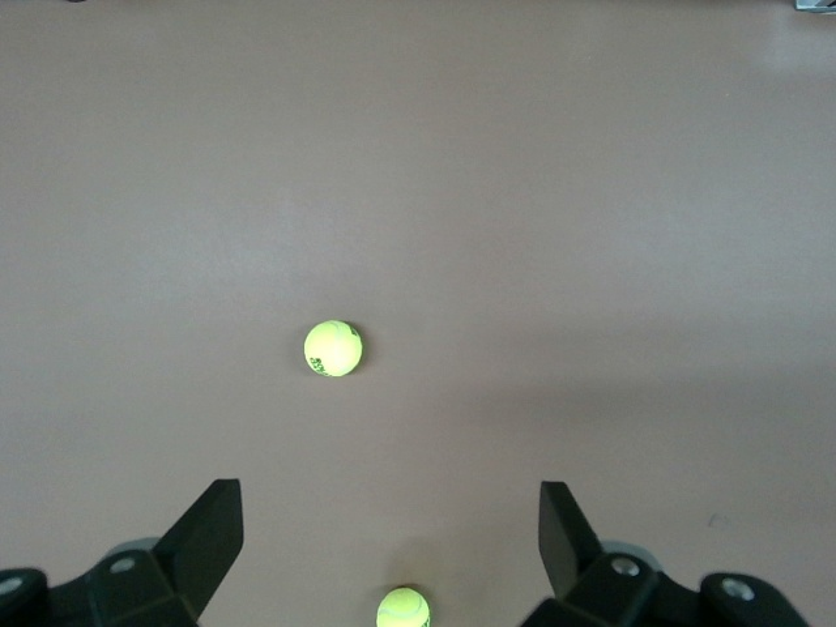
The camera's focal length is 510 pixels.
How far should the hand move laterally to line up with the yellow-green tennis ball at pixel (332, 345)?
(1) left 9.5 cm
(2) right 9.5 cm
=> (1) left 9.5 cm
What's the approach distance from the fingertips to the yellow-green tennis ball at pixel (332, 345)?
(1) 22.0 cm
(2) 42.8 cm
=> (2) 42.8 cm
